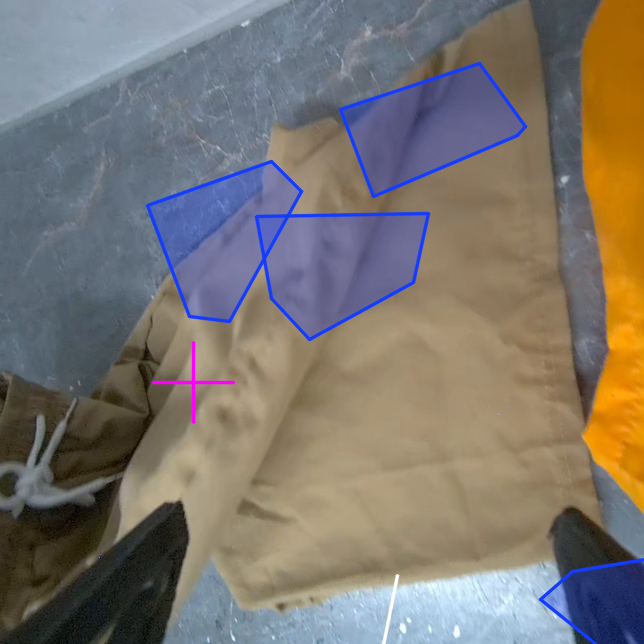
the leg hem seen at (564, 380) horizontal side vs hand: Right.
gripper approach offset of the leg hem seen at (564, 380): 11.0 cm.
